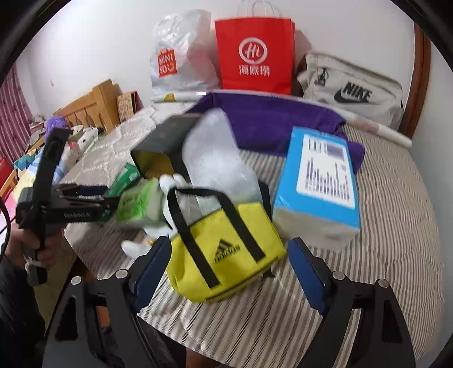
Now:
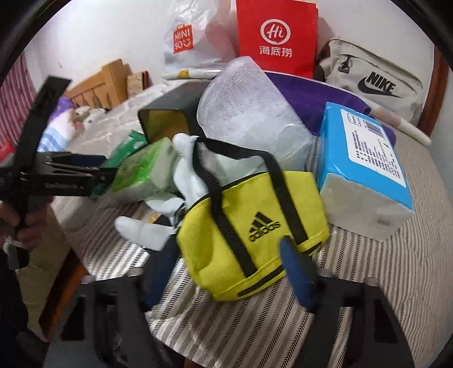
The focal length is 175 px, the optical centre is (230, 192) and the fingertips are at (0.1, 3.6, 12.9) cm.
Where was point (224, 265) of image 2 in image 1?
[193, 279]
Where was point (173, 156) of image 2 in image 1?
[161, 194]
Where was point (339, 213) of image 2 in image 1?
[292, 232]
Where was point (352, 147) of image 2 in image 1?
[303, 178]
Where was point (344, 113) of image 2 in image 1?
[307, 140]
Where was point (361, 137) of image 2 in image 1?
[316, 165]
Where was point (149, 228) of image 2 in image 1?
[148, 249]
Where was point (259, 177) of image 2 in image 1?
[218, 213]
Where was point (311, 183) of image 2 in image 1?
[262, 214]
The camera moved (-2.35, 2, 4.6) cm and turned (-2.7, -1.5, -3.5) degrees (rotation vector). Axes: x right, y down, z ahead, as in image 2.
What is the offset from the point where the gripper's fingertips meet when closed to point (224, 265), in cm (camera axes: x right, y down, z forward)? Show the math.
Same point in image 1: (193, 279)
Lens distortion: too large to triangulate
Estimated depth ≈ 9.8 cm
Right of the camera ≈ -0.4 cm
Down from the camera ≈ 4.4 cm
Offset = (right, down, depth) - fingertips = (-0.4, 4.4, 9.8) - (0.1, 3.6, 12.9) = (-0.5, 0.8, -3.1) cm
Would closing now pinch that exact spot? maybe
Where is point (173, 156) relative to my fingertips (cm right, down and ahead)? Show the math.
Same point in image 1: (161, 194)
Lens distortion: small
Corrected for the turn = (161, 194) rotated by (2.7, 1.5, 3.5) degrees = (166, 182)
Shift in y = 182 - 156 = 26 px
Pixels from centre = 182 - 192 = -10 px
Depth = (focal length · move down - pixels from centre · move ahead) / shift = (175 · 2 - (-10) · 4.6) / 26 = (350 - (-46)) / 26 = 396 / 26 = 15.2 cm
Right of the camera ≈ -5.2 cm
Down from the camera ≈ -3.3 cm
Offset = (right, down, depth) - fingertips = (-5.2, -3.3, 15.2) - (0.1, 3.6, 12.9) = (-5.3, -6.9, 2.3) cm
Would closing now pinch that exact spot? no
